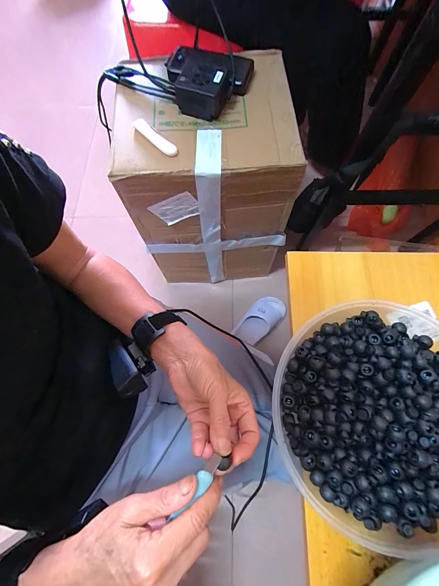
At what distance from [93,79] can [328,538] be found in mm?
1750

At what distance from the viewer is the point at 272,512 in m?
0.682

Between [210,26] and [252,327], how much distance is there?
2.317 ft

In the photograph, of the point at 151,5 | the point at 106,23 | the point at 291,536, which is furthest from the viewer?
the point at 106,23

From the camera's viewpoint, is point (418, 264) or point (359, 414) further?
point (418, 264)

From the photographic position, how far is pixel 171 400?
0.455 m

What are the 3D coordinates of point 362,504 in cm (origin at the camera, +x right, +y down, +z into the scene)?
(13.3, 19.6, 24.8)

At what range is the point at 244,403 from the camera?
0.918 feet

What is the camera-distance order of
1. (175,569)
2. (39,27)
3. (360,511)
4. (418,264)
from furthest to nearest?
(39,27) > (418,264) > (360,511) > (175,569)

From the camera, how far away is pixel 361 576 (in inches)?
10.12

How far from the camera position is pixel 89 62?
1232 millimetres

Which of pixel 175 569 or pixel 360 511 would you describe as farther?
pixel 360 511

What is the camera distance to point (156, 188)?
0.472 meters

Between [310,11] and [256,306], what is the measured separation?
0.623 metres

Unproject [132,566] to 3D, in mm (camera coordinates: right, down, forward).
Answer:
(-61, 192, 187)

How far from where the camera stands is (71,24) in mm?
1227

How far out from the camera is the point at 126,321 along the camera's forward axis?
319mm

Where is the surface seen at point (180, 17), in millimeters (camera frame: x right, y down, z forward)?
(-81, -569, 552)

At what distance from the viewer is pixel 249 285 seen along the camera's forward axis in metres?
0.918

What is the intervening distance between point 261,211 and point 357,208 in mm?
555

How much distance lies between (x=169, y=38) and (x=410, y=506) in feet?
2.941

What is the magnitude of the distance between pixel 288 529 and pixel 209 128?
0.917 meters

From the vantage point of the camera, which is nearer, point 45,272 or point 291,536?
point 45,272
